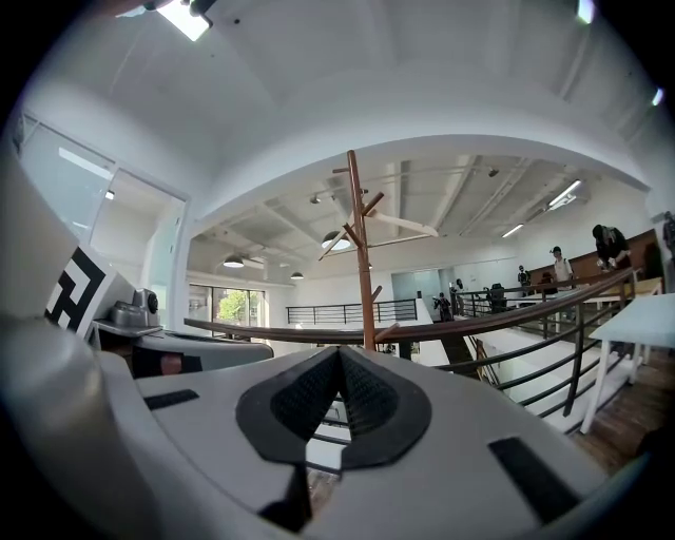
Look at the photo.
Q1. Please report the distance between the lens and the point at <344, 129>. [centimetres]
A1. 109.3

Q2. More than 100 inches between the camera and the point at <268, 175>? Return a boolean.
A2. false

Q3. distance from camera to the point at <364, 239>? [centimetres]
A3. 49.4

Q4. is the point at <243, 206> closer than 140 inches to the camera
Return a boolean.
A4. true

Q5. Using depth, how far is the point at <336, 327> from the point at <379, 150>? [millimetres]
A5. 6290

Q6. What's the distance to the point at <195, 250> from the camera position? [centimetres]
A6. 393.9

